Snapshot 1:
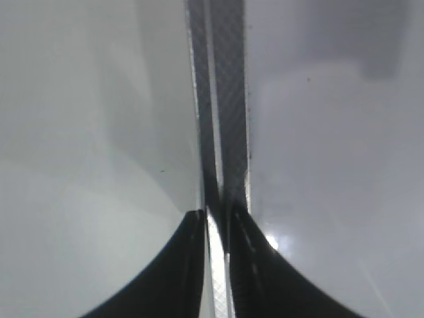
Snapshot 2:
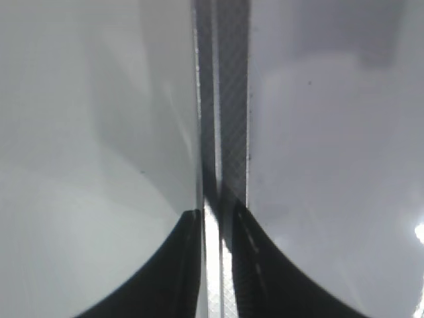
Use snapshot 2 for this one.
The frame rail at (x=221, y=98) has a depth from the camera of 11.0 centimeters.
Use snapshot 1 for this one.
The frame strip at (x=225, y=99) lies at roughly 11.3 centimeters from the camera.
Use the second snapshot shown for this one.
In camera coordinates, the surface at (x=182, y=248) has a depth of 8.9 centimeters.
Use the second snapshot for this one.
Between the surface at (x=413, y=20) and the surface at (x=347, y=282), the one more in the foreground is the surface at (x=413, y=20).
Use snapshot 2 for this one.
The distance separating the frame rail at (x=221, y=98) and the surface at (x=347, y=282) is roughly 10.0 centimeters.
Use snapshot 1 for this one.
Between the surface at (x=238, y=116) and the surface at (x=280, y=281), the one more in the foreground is the surface at (x=280, y=281).
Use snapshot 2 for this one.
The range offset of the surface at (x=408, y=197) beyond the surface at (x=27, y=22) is 3.3 centimeters.
